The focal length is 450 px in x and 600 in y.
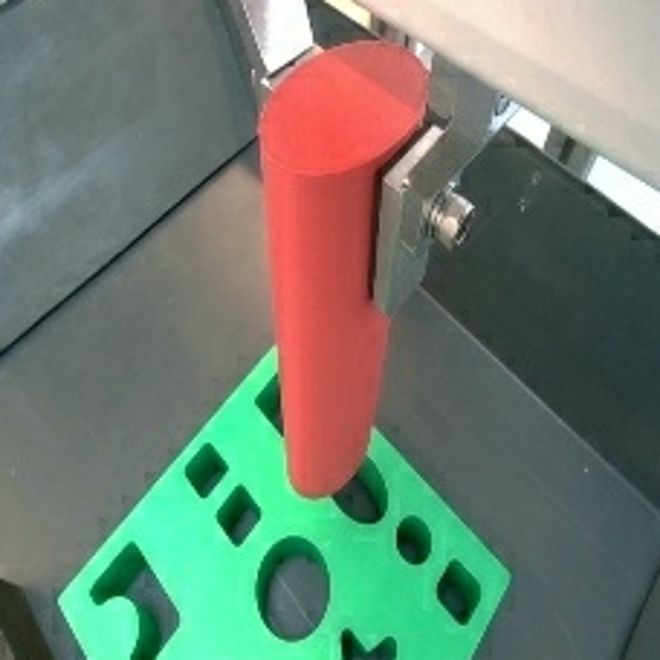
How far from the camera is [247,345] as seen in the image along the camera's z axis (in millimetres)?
458

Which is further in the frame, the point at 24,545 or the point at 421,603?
the point at 24,545

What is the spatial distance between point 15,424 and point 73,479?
0.08 metres

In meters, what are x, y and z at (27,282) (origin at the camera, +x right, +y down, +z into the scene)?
(-0.305, -0.036, 0.446)

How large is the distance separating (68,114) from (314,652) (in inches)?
16.28

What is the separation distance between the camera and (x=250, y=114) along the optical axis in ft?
1.89

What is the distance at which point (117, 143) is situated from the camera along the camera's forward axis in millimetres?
463

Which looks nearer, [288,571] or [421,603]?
[421,603]

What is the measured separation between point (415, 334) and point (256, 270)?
18.0cm

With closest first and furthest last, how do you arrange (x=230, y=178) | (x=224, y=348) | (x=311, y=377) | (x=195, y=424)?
(x=311, y=377), (x=195, y=424), (x=224, y=348), (x=230, y=178)

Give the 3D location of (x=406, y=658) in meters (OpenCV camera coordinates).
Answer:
(0.052, 0.167, 0.304)

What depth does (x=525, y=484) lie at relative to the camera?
1.327 ft

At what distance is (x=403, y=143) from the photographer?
4.46 inches

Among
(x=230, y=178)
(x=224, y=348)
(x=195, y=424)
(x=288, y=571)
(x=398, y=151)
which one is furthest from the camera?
(x=230, y=178)

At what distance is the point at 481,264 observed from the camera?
0.42 m

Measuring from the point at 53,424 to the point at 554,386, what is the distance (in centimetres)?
47.1

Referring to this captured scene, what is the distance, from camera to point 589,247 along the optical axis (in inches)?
13.54

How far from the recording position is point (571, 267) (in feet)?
1.18

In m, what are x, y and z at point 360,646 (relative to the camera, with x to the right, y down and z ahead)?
(0.021, 0.167, 0.314)

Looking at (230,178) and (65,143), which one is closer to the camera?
(65,143)

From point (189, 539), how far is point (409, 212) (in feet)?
0.96

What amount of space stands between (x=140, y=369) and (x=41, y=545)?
0.14 meters

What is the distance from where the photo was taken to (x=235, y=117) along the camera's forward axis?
1.841ft
